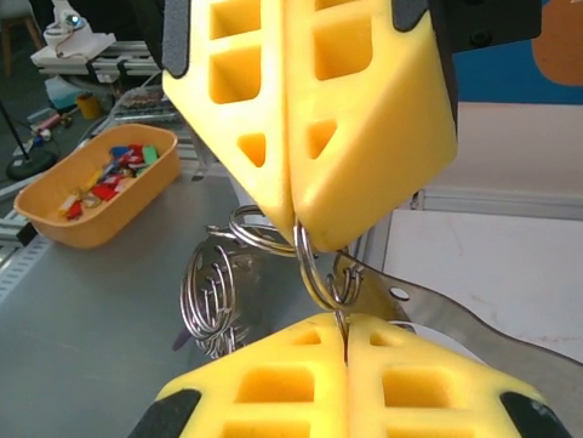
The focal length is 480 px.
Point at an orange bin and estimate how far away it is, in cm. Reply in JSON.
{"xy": [39, 203], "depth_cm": 74.0}
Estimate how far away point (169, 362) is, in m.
0.552
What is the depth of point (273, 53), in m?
0.080
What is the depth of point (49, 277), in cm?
67.0
